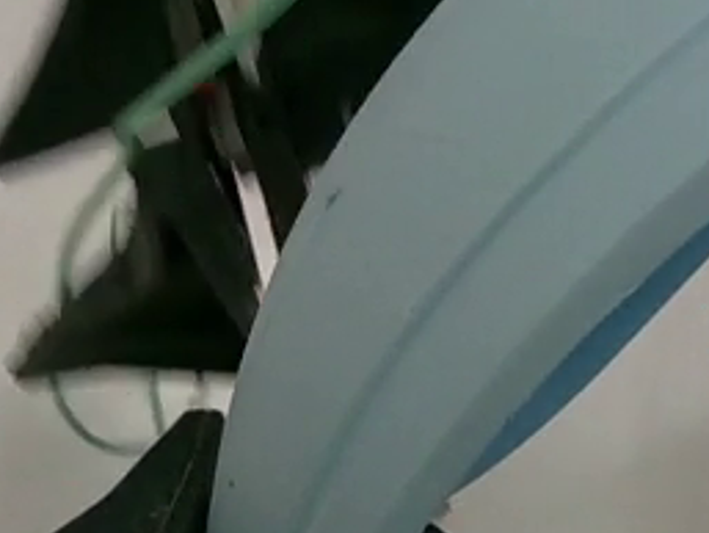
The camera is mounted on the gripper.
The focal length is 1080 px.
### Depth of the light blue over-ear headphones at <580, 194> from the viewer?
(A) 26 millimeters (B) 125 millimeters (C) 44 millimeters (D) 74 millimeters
D

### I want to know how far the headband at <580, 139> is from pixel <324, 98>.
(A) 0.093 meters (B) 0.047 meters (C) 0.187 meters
C

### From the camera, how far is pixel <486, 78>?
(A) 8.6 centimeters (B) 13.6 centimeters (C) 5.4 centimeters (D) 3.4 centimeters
A

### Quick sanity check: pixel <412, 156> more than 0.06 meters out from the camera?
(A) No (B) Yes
B

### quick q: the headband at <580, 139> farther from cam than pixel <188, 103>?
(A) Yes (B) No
B

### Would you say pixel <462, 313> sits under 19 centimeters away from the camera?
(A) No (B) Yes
B

